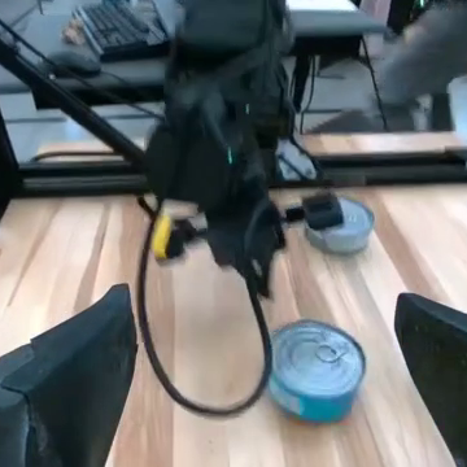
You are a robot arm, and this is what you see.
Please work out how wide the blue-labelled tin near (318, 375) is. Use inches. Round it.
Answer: 3 in wide.
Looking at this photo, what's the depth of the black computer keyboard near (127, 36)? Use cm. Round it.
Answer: Roughly 91 cm from the viewpoint.
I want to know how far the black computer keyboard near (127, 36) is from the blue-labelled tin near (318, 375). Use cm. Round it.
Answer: My estimate is 84 cm.
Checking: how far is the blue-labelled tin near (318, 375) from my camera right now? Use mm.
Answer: 357 mm, roughly.
